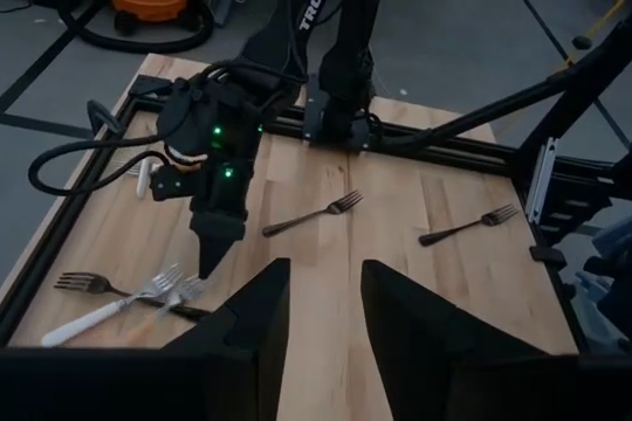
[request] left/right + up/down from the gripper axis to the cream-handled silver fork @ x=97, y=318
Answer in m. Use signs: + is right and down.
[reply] [-0.249, 0.213]
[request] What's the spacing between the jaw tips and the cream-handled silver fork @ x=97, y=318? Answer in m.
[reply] 0.431
